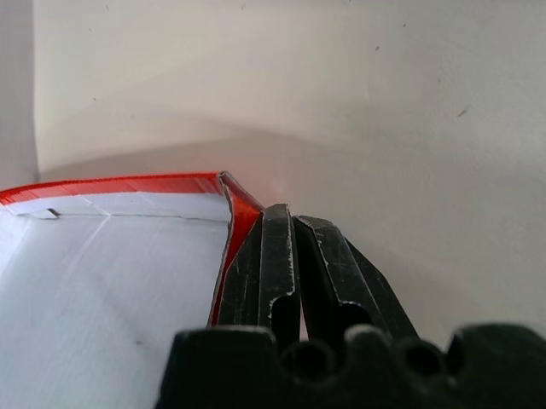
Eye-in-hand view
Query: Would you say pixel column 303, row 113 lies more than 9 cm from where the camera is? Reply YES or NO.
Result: YES
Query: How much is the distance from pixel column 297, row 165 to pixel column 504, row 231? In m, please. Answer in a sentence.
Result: The Euclidean distance from pixel column 297, row 165 to pixel column 504, row 231 measures 0.066 m.
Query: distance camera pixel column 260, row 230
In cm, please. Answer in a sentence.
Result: Relative to the camera, pixel column 260, row 230 sits at a depth of 8.1 cm.
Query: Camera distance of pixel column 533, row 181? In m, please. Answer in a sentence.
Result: The range from the camera to pixel column 533, row 181 is 0.092 m.
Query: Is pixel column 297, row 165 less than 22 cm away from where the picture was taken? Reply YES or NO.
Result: YES
